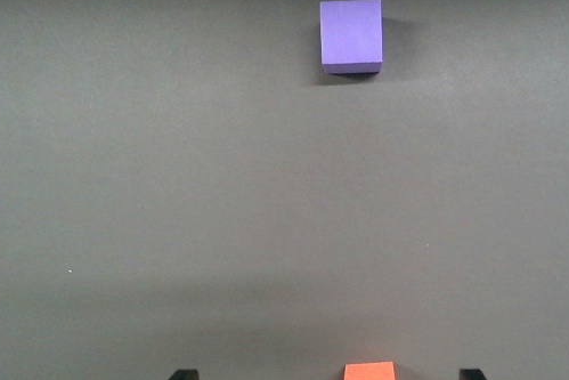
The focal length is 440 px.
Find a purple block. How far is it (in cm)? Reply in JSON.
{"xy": [350, 22], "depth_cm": 43.9}
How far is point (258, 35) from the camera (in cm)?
49.4
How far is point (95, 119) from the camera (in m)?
0.517
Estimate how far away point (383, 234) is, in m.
0.529
